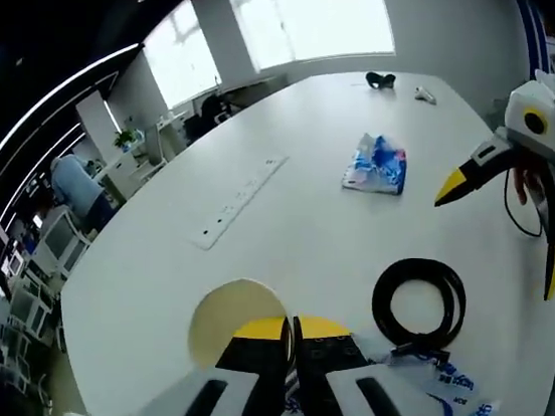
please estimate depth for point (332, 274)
Roughly 23.9 cm from the viewpoint.
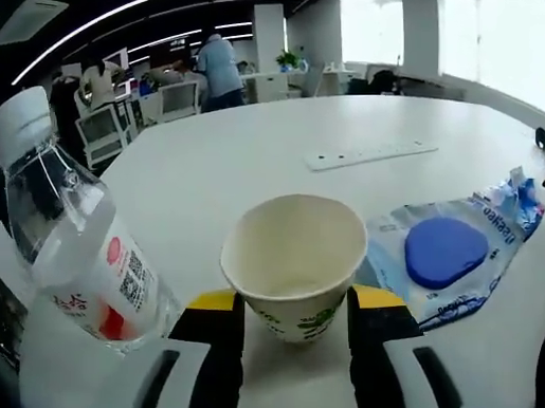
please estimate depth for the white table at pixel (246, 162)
Roughly 37.1 cm from the viewpoint.
